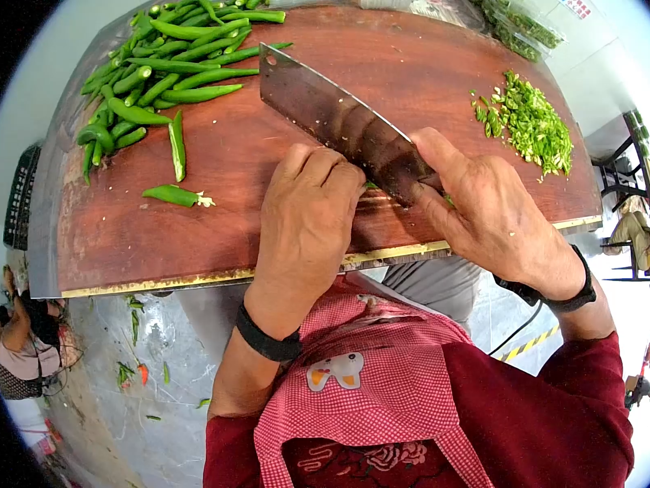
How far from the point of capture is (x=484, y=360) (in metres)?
0.22

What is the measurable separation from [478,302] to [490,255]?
115.4 centimetres

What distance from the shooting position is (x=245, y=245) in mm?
227

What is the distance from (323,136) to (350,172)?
0.184 ft

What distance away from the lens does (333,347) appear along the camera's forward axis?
312 millimetres

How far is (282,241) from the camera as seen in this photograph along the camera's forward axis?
178 millimetres

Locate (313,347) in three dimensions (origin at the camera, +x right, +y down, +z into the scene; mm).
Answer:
(-18, 143, 327)

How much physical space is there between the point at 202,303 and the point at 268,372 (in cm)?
15.1

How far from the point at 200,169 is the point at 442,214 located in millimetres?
230

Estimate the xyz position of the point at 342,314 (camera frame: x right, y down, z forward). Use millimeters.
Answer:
(24, 101, 348)

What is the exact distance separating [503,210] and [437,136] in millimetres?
59

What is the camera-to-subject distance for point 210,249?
0.22 meters

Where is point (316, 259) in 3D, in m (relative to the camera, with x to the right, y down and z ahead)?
(-0.006, 0.010, 0.175)

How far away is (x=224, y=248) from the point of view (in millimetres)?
225

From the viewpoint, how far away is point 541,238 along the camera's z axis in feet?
0.36

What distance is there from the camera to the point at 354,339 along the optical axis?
0.31 m

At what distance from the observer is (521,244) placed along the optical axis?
112mm
